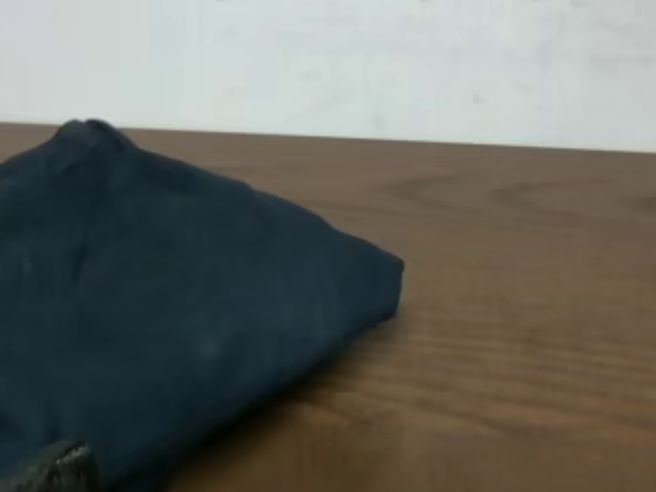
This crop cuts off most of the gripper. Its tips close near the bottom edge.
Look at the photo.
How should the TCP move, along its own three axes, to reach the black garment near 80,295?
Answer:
Left: 14.0 cm, down: 7.0 cm, forward: 16.6 cm
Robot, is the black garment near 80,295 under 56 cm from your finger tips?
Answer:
Yes
